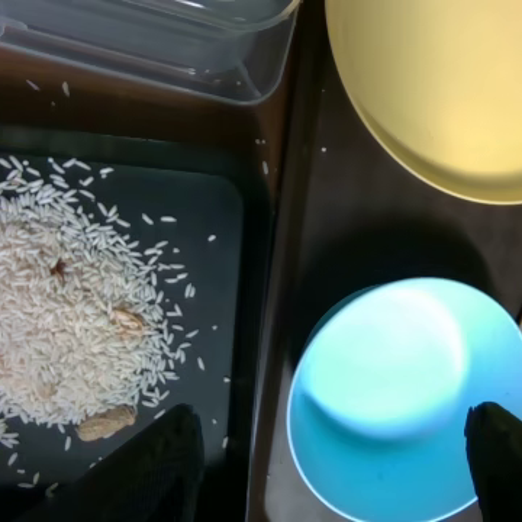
Q1. Straight-line distance, gripper fingertips to the rice at pixel 23,319? No need to be exact. Tell me briefly.
A1. My estimate: 17cm.

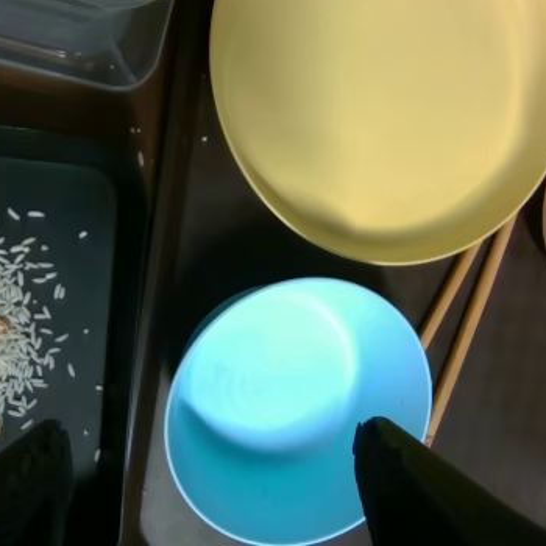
Q2. Straight-line distance, gripper fingertips to the light blue bowl at pixel 300,392? No need to be exact. Tell me briefly.
A2. My estimate: 18cm.

